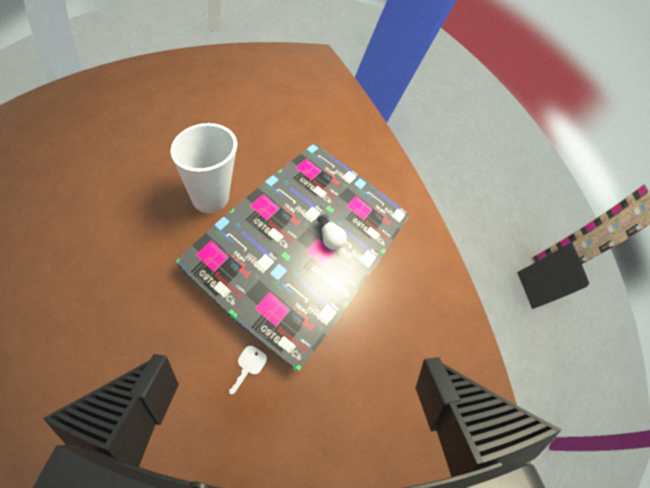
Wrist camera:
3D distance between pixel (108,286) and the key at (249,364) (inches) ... 7.2
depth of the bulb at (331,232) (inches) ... 11.7
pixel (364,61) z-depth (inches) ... 60.6
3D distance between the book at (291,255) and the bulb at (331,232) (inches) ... 2.0
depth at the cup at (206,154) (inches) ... 11.7
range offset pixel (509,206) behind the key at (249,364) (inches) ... 65.3
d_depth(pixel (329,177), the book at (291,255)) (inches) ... 2.4
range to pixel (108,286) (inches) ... 9.8
